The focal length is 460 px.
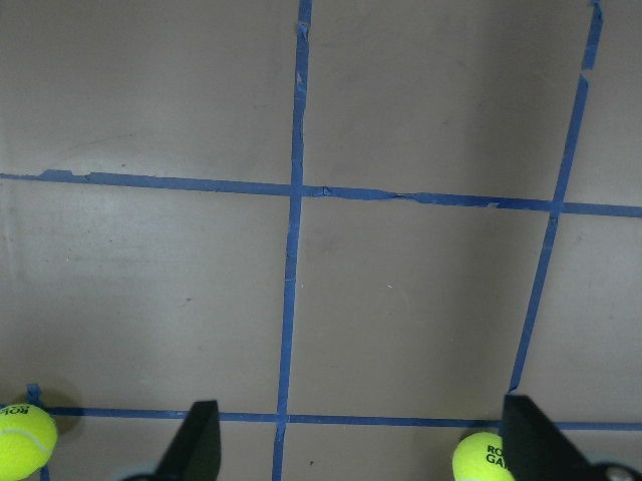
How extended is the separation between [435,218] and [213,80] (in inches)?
8.87

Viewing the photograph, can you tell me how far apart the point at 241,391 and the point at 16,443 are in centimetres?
20.0

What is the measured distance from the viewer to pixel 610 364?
47.9 cm

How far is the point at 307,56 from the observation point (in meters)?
0.374

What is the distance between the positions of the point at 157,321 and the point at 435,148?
0.300 metres

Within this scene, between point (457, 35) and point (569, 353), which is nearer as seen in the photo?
point (457, 35)

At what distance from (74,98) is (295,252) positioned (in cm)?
22.1

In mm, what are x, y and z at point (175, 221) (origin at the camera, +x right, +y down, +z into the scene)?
(-134, -14, 409)

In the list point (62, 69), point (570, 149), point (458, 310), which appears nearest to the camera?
point (62, 69)

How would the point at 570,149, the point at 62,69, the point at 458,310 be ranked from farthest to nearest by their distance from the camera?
the point at 458,310 > the point at 570,149 > the point at 62,69

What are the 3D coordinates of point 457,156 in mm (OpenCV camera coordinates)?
(114, -70, 405)

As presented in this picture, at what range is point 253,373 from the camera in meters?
0.460

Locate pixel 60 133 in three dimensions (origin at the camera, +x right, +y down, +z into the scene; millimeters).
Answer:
(-220, -86, 382)

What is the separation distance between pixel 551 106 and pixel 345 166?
0.183 meters

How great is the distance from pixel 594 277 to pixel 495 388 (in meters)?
0.149

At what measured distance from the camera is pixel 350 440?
0.490m

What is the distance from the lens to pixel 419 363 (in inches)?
18.34

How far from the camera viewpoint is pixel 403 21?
1.212ft

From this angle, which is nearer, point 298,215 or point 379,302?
point 298,215

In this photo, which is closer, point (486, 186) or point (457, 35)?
point (457, 35)

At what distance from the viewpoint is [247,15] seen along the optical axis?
362mm

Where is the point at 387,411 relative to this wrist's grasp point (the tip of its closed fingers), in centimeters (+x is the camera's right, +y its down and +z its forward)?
(5.2, 12.1, 32.2)

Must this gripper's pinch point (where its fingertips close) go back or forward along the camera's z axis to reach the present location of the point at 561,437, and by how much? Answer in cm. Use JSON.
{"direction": "back", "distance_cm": 4.1}

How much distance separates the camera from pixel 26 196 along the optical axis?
39.5cm

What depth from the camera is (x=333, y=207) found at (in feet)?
1.353

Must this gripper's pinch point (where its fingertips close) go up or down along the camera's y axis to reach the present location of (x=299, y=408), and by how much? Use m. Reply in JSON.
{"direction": "down", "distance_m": 0.115}

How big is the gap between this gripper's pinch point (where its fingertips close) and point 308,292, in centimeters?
27.8
